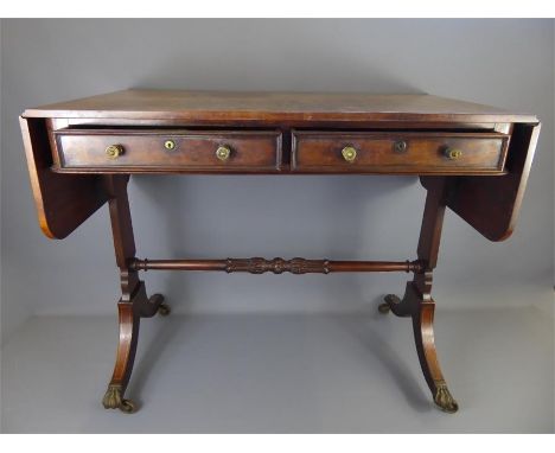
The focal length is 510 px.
real distance the wooden table top at (272, 108) to the curved table leg at (423, 340)	745mm
the brass foot cap at (117, 400)_width	46mm
the curved table leg at (423, 340) aperture needed	50mm
approx. length of the wooden table top	996mm
length (the brass foot cap at (117, 400))	84mm
